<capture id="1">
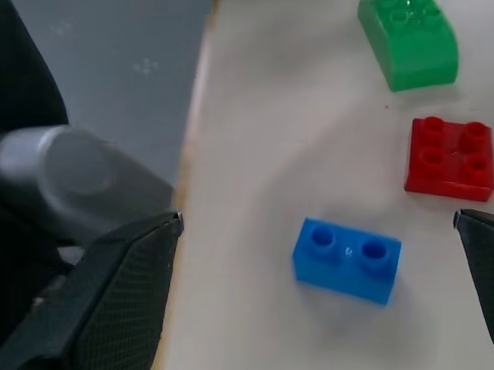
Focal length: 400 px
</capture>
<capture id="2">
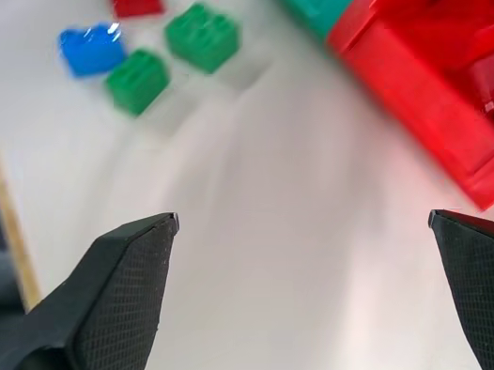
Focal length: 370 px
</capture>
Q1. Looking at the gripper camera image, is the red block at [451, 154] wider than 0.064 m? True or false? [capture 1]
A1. false

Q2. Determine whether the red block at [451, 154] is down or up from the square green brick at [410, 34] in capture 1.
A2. down

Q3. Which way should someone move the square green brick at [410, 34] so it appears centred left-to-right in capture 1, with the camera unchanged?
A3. left

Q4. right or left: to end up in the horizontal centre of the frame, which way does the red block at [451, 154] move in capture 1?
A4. left

